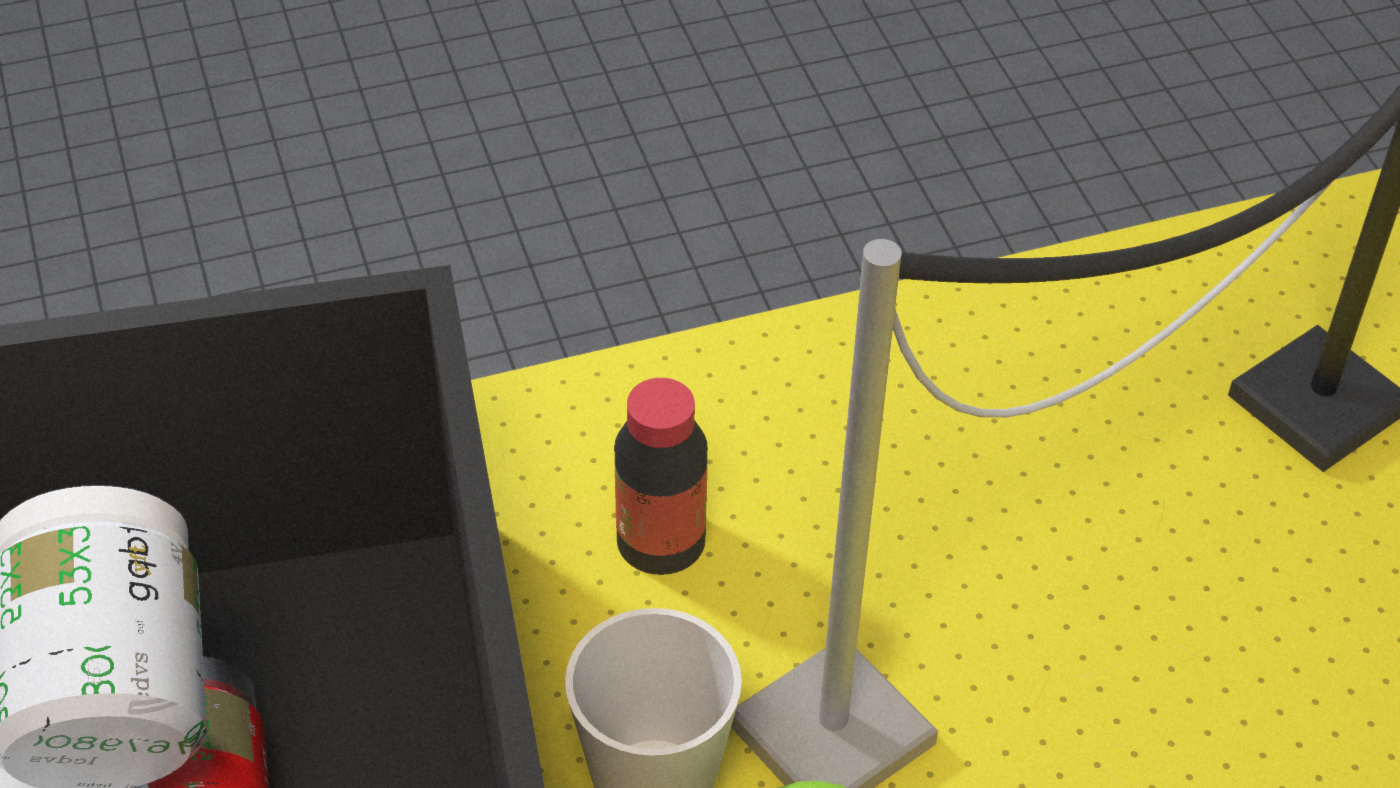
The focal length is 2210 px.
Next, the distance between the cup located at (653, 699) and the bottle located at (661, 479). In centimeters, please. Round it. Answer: 10 centimeters
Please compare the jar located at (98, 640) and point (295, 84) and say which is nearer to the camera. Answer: The jar located at (98, 640)
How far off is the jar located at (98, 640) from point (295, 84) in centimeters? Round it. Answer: 177 centimeters
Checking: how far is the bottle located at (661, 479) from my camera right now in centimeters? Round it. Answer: 98 centimeters
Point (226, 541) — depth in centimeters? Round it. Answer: 102 centimeters
